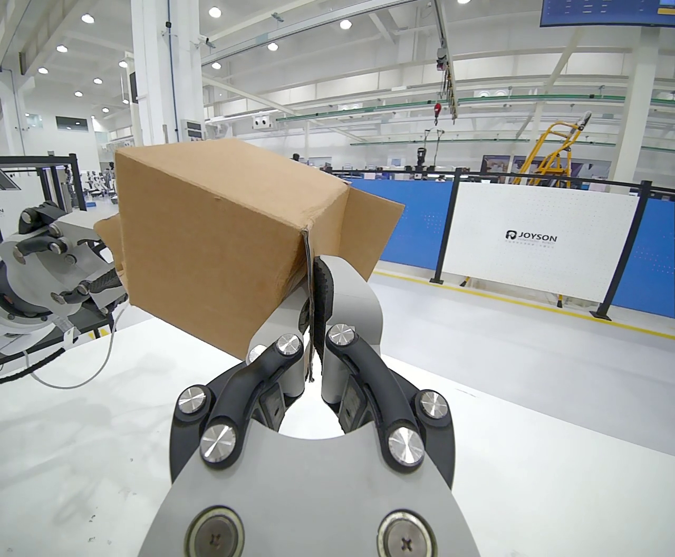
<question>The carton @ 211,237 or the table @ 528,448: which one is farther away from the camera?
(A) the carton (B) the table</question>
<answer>B</answer>
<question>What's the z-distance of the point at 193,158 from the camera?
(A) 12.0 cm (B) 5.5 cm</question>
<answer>A</answer>
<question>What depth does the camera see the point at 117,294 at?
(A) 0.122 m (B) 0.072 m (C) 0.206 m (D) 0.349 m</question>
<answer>C</answer>
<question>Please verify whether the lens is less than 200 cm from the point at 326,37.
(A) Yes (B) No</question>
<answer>B</answer>
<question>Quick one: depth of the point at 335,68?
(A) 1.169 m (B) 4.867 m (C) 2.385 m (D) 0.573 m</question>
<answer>B</answer>
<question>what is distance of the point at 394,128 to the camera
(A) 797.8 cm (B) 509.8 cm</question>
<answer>B</answer>
